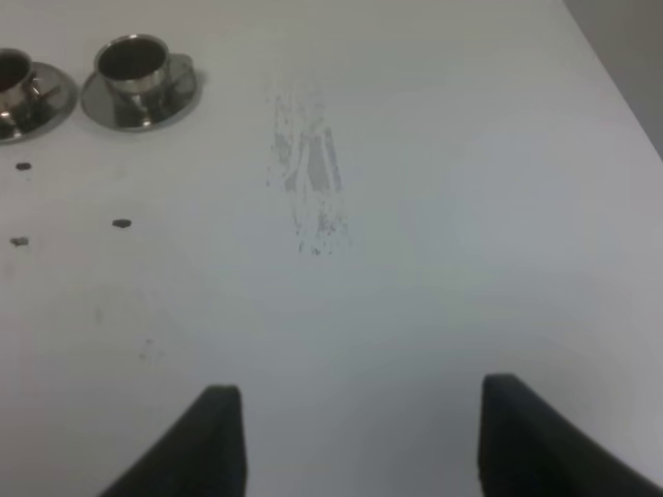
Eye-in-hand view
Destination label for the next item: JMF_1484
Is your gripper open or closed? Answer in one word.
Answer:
Open
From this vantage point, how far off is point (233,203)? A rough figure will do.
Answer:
That's 0.45 m.
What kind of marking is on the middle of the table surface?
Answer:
Grey, streaky scuff marks
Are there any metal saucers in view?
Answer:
Yes, there are shiny metal saucers on the table.
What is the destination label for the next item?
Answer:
JMF_1484
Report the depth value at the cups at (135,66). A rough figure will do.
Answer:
Somewhere near 0.50 m.
